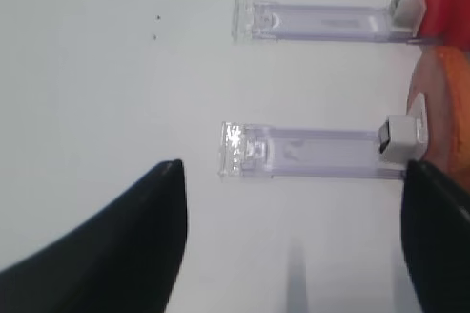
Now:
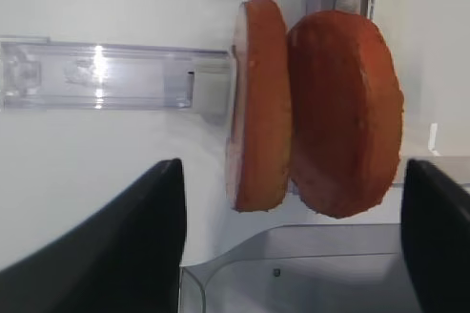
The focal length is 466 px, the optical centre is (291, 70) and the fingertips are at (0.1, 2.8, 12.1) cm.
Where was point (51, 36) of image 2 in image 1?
[273, 126]
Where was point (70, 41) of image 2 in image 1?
[285, 129]
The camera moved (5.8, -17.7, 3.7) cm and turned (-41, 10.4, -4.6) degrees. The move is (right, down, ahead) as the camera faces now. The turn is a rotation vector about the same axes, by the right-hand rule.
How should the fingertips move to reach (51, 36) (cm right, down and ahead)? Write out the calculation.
Same point in image 1: (273, 126)
Lens distortion: small
Corrected for the turn = (273, 126) rotated by (41, -10.4, 4.6) degrees = (181, -257)
Parallax in y = -257 - 36 = -293 px
Pixels from centre = -257 - 70 = -327 px
Depth = (focal length * move down - pixels from centre * move ahead) / parallax = (466 * (-17.7) - (-327) * 3.7) / (-293) = (-8248.2 - (-1209.9)) / (-293) = -7038.3 / (-293) = 24.0 cm
Right of the camera: about -12.2 cm
Down from the camera: about -1.7 cm
From the fingertips = (right, down, depth) - fingertips = (-12.2, -1.7, 24.0) - (0.1, 2.8, 12.1) = (-12.3, -4.5, 11.9) cm
Between the fingers? no
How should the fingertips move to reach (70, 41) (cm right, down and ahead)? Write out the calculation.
Same point in image 1: (285, 129)
Lens distortion: small
Corrected for the turn = (285, 129) rotated by (41, -10.4, 4.6) degrees = (196, -251)
Parallax in y = -251 - 41 = -292 px
Pixels from centre = -251 - 70 = -321 px
Depth = (focal length * move down - pixels from centre * move ahead) / parallax = (466 * (-17.7) - (-321) * 3.7) / (-292) = (-8248.2 - (-1187.7)) / (-292) = -7060.5 / (-292) = 24.2 cm
Right of the camera = (x - centre x) * depth / focal length = (70 - 291) * 24.2 / 466 = -11.5 cm
Down from the camera = (y - centre y) * depth / focal length = (41 - 70) * 24.2 / 466 = -1.5 cm
From the fingertips = (right, down, depth) - fingertips = (-11.5, -1.5, 24.2) - (0.1, 2.8, 12.1) = (-11.6, -4.3, 12.1) cm
Between the fingers? no
